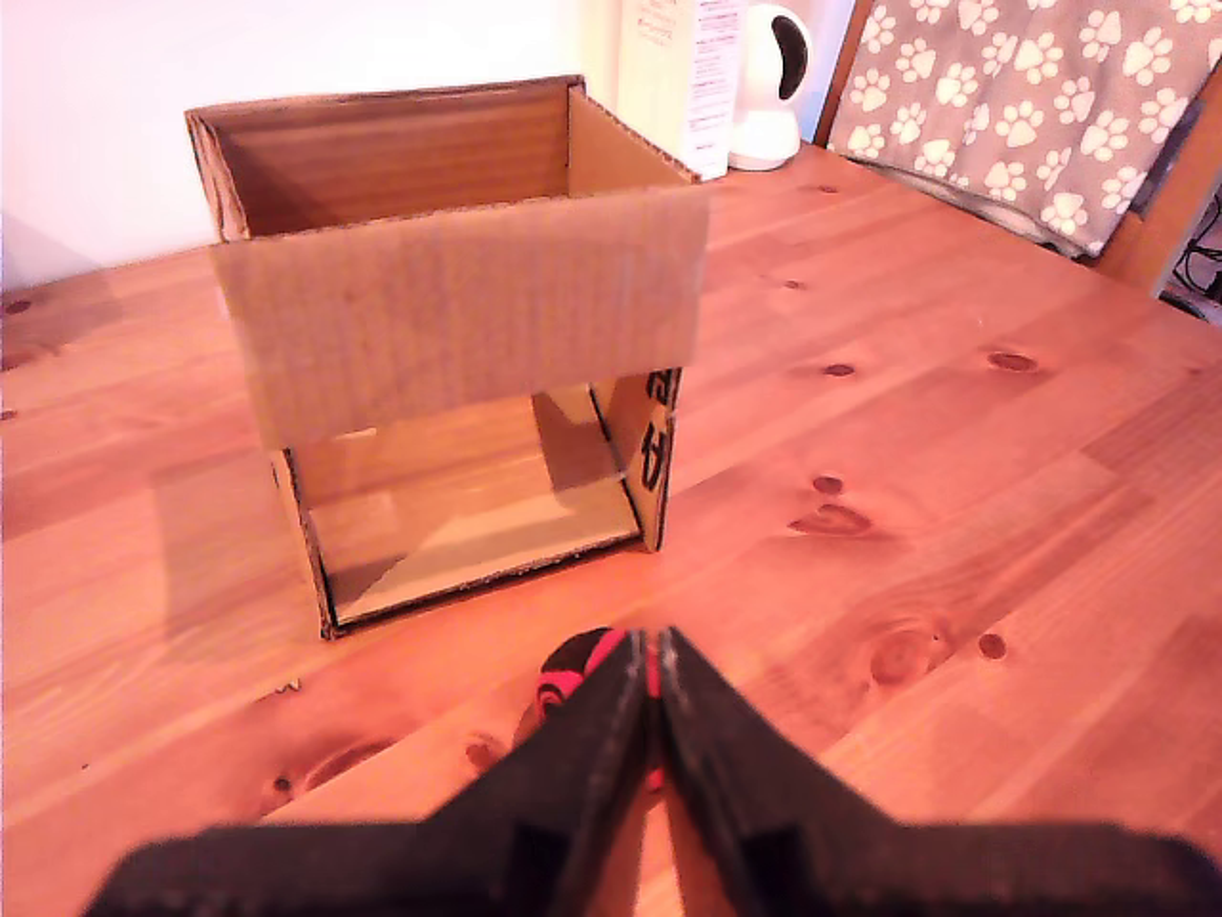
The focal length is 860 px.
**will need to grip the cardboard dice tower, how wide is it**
15.7 cm

